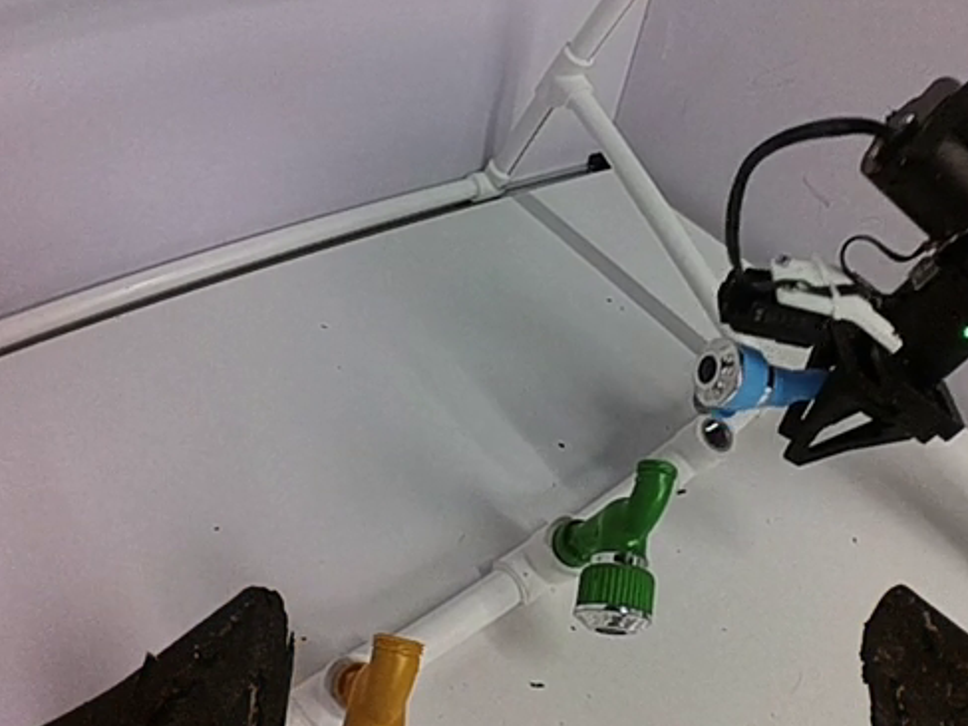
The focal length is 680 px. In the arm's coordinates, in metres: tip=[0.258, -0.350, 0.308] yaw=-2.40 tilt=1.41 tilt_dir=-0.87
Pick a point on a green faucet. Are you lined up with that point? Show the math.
Green faucet: pixel (607, 545)
Going straight down, the gripper lands: below the picture
Offset right in the picture ≈ 0.060 m
Offset up in the picture ≈ 0.141 m
Picture right, in the arm's axes = (cos(yaw), sin(yaw)) = (cos(-2.40), sin(-2.40)) = (-0.737, -0.675)
Picture up, in the arm's axes = (-sin(yaw), cos(yaw)) = (0.675, -0.737)
Move = offset right * picture right + offset up * picture up = 0.060 * (-0.737, -0.675) + 0.141 * (0.675, -0.737) = (0.051, -0.144) m
New position = tip + move = (0.258, -0.350) + (0.051, -0.144) = (0.309, -0.494) m
Length of the move = sqrt(0.051^2 + (-0.144)^2) = 0.153 m
Lined up (within 0.02 m)? 0.153 >= 0.02, so no
